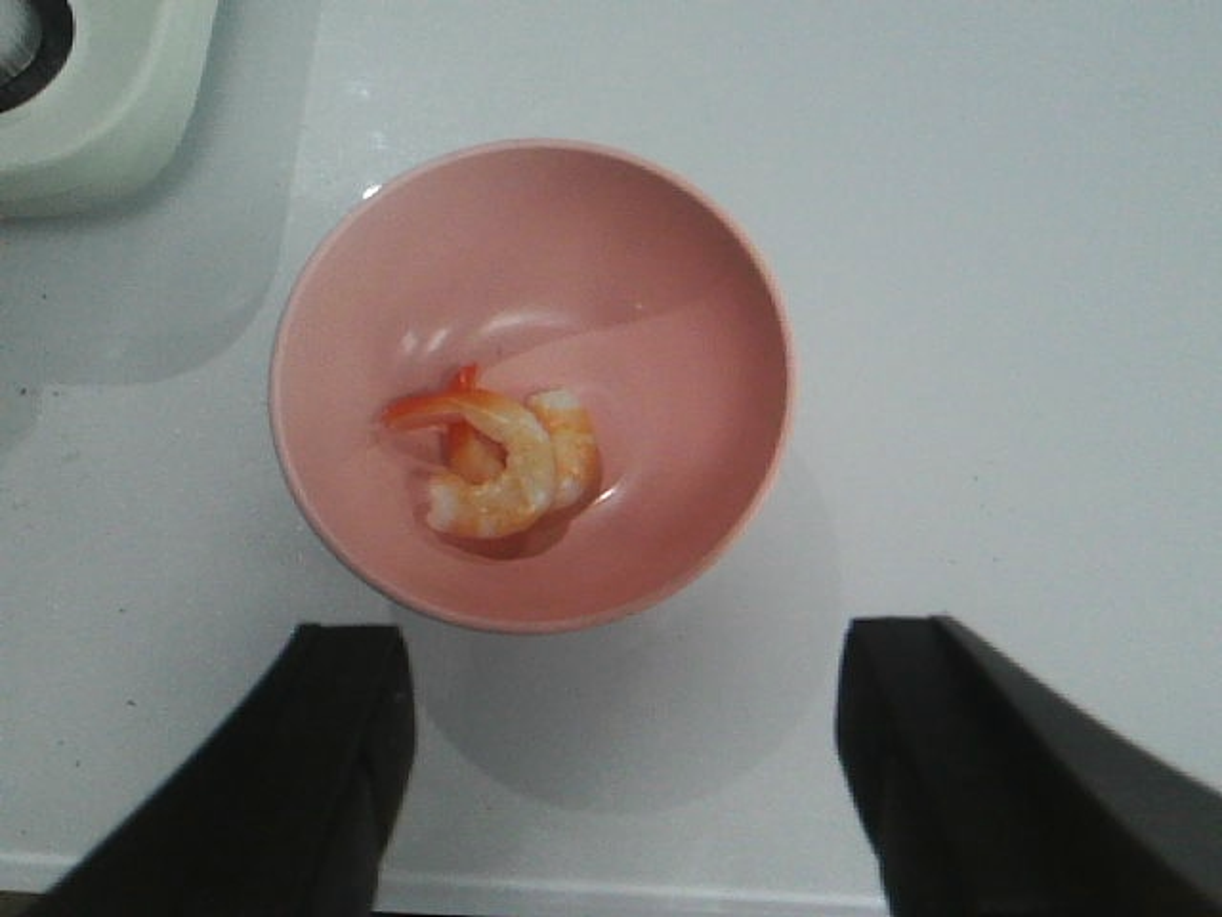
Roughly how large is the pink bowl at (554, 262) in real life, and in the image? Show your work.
True size ~ 13.5 cm
Opposite edges: (272, 386), (789, 386)
Size in pixels = 789 - 272 = 517 px
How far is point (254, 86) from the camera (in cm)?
34.0
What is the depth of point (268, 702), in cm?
9.5
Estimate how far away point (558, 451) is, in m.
0.282
